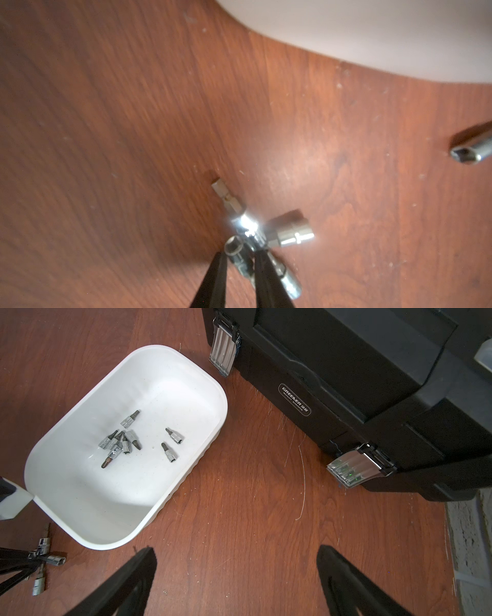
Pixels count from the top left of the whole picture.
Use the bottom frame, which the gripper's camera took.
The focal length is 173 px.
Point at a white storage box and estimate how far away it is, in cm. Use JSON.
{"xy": [159, 387], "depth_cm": 30.2}
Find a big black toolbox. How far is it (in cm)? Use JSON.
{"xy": [346, 387], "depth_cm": 18.1}
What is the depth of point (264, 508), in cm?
27.2
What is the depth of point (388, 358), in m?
0.139
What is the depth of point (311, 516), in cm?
27.4
